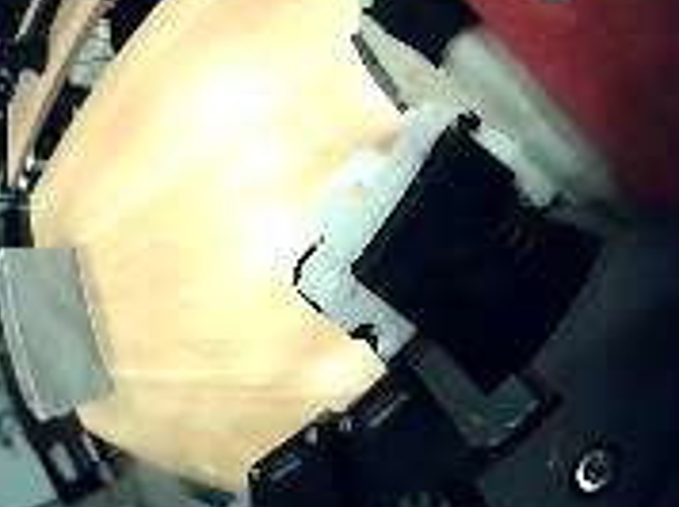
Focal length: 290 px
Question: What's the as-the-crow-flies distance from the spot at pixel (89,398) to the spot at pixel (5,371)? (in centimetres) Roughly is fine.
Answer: 206 centimetres

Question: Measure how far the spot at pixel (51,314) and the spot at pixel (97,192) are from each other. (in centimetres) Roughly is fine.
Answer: 25 centimetres

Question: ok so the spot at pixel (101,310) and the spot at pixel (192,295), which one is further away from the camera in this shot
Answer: The spot at pixel (101,310)

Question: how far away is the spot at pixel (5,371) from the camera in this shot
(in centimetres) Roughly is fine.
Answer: 107 centimetres

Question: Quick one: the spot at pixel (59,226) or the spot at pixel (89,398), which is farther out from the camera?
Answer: The spot at pixel (59,226)

